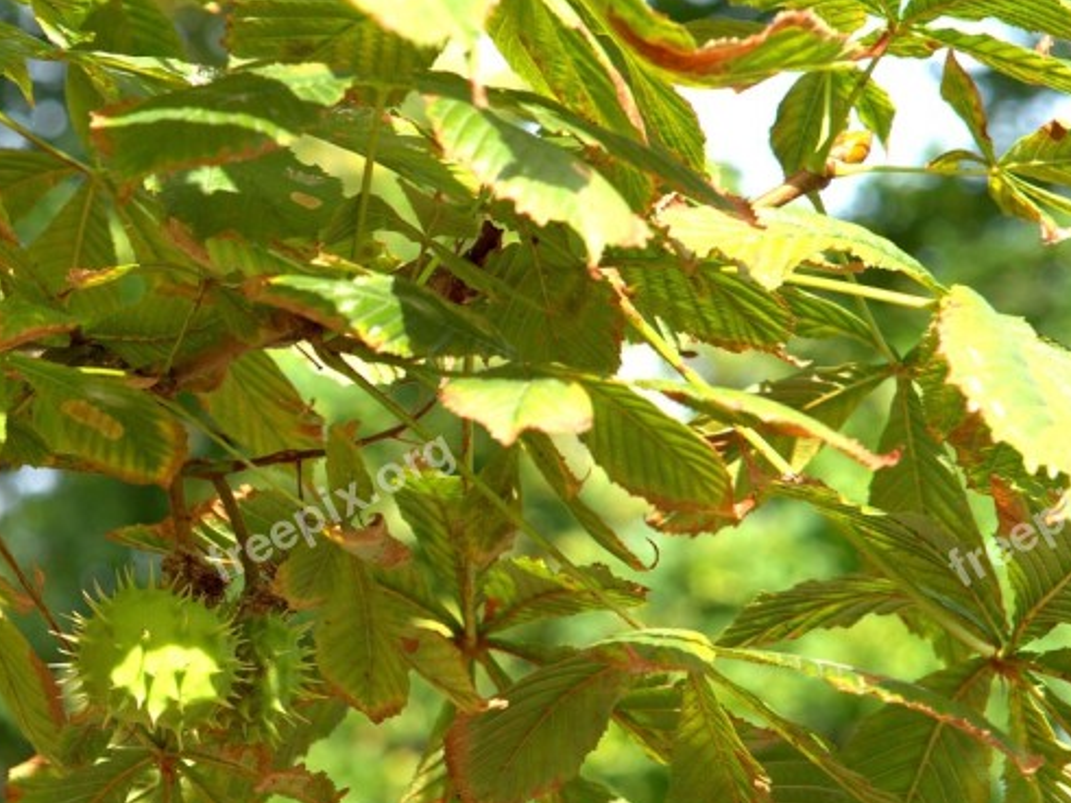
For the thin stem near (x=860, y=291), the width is 0.3 cm.
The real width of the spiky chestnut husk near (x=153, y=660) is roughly 5.0 cm.
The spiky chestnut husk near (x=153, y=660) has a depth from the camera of 87.6 cm.
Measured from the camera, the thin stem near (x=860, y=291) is 87.5 cm away.
